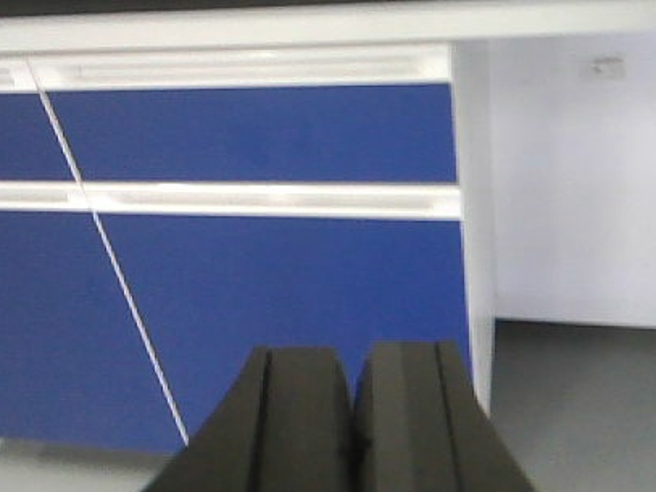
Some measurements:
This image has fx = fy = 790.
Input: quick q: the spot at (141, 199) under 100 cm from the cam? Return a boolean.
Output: True
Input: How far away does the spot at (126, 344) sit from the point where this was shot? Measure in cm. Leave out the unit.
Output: 99.0
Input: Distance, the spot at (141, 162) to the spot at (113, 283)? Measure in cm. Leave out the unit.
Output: 18.9
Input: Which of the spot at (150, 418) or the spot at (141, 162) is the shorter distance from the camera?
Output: spot at (141, 162)
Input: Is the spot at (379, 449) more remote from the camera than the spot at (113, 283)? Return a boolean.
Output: False
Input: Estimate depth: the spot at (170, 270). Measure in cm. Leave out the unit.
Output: 88.8
